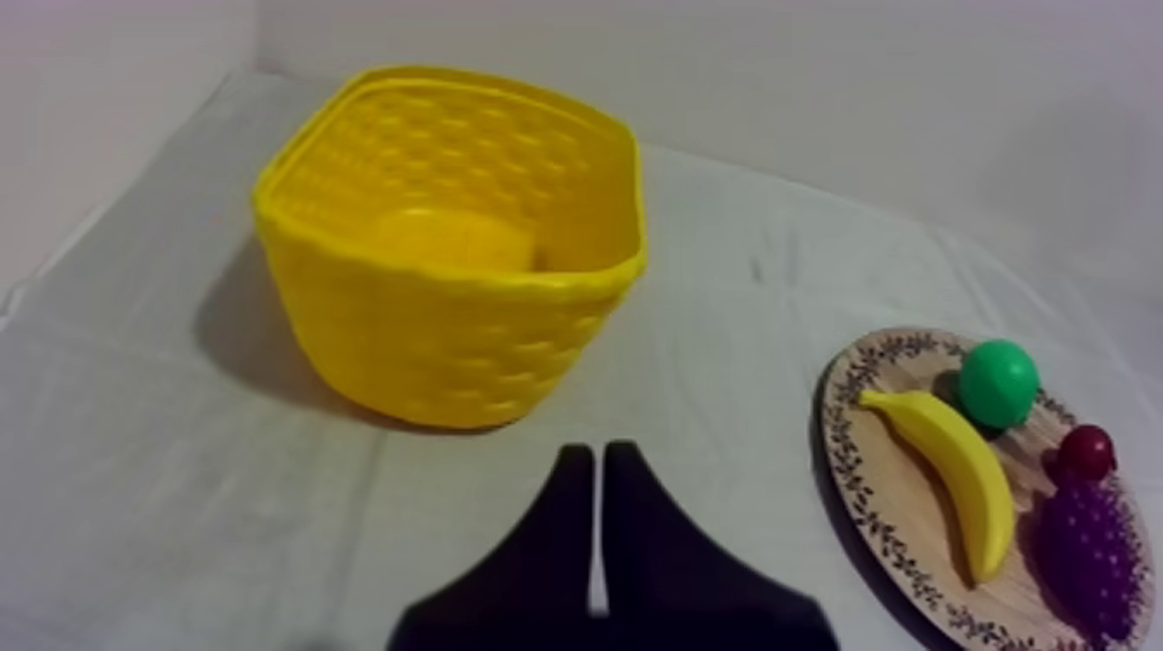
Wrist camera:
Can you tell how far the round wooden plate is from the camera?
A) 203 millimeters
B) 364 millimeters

B

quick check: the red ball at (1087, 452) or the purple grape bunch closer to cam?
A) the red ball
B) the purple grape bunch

B

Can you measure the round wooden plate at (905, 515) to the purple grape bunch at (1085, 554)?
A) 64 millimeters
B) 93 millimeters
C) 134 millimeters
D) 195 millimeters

C

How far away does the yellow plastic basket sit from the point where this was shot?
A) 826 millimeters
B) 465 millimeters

B

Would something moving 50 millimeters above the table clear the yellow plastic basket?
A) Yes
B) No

B

